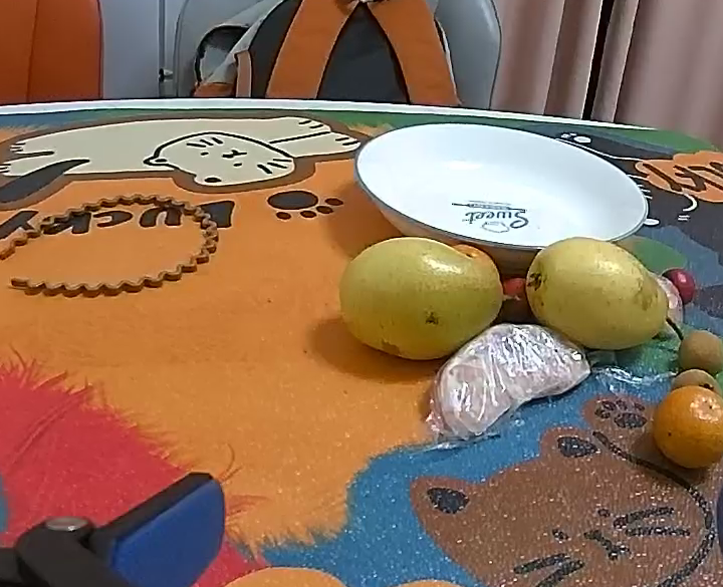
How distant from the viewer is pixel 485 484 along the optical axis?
0.323 meters

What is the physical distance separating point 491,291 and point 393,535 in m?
0.141

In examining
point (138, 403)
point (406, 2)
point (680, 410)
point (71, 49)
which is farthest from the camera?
point (71, 49)

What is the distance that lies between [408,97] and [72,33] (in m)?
0.576

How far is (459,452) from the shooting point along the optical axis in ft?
1.109

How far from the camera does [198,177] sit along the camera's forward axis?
0.575 m

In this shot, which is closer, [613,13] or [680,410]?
[680,410]

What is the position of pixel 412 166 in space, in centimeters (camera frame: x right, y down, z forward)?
(3.7, -9.6, 55.9)

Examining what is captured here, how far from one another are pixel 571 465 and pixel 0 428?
0.901 ft

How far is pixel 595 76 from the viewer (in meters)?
1.867

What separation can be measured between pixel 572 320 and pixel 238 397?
0.580ft

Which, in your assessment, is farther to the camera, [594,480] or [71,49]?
[71,49]

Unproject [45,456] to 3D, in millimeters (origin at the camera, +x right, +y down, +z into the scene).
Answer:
(-147, 73, 316)

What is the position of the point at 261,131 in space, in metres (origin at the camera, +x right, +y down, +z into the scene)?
(-0.093, -0.145, 0.663)

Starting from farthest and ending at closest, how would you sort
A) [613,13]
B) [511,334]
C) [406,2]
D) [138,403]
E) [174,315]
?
[613,13]
[406,2]
[174,315]
[511,334]
[138,403]

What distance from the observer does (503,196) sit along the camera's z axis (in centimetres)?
56.2

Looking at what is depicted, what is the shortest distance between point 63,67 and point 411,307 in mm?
983

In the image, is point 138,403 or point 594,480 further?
point 138,403

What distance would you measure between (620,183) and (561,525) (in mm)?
312

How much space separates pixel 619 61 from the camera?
1.798m

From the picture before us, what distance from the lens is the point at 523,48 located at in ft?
5.939

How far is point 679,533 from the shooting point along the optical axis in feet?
0.978

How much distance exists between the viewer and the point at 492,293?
0.378 metres
